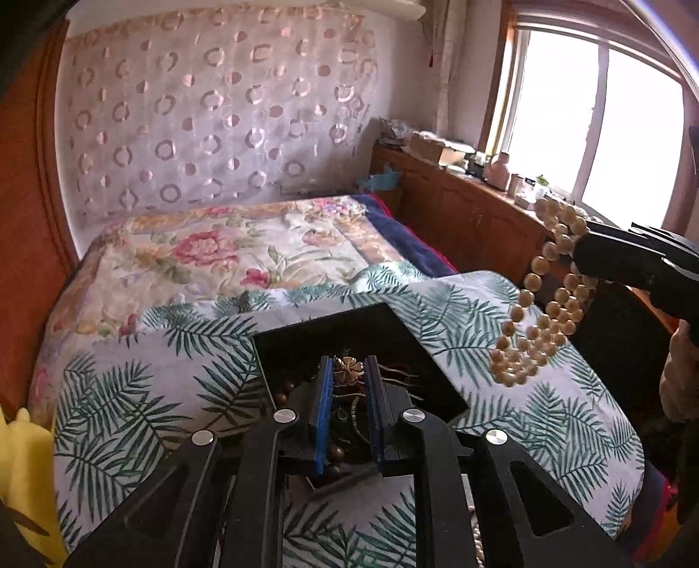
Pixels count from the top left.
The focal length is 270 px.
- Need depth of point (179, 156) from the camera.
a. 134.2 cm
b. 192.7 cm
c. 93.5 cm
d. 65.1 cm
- a. 134.2 cm
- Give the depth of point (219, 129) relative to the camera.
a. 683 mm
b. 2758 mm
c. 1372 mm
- c. 1372 mm
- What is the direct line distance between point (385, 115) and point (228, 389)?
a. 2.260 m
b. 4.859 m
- a. 2.260 m
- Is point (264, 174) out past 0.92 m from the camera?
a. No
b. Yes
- b. Yes
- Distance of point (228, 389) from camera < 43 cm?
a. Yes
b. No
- a. Yes
